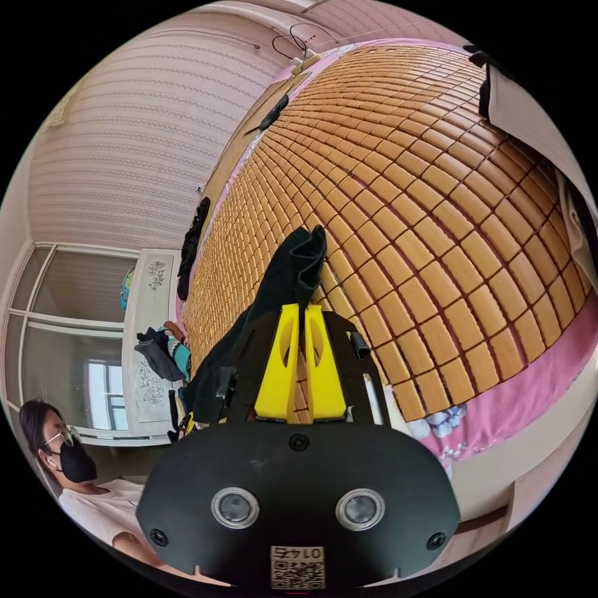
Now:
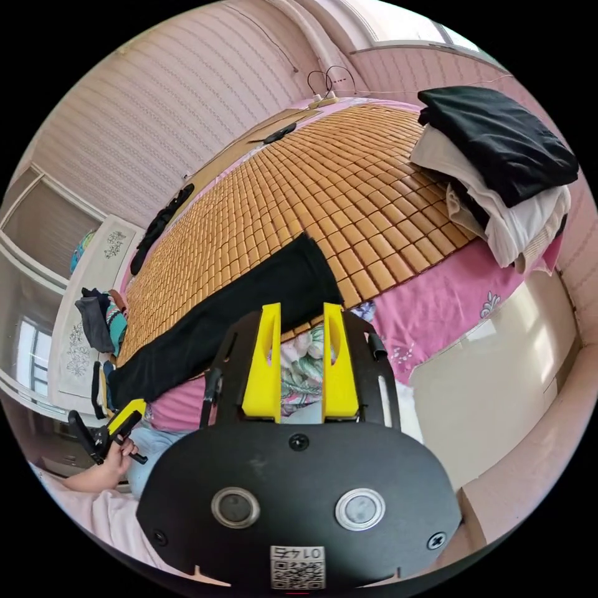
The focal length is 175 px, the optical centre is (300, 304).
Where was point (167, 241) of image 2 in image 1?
[202, 267]
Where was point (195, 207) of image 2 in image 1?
[216, 225]
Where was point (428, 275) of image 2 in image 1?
[538, 364]
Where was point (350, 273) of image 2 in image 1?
[438, 362]
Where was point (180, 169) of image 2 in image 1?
[191, 183]
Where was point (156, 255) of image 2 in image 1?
[196, 283]
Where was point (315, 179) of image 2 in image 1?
[346, 168]
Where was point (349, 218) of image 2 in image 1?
[426, 246]
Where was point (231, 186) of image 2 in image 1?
[242, 195]
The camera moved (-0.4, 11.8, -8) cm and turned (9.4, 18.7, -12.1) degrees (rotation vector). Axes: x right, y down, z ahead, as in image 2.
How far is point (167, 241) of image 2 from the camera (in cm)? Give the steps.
Match in image 1: (202, 267)
Lens distortion: too large to triangulate
Estimated depth: about 65.1 cm
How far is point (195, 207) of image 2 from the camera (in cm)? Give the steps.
Match in image 1: (216, 225)
Lens distortion: too large to triangulate
Estimated depth: about 60.7 cm
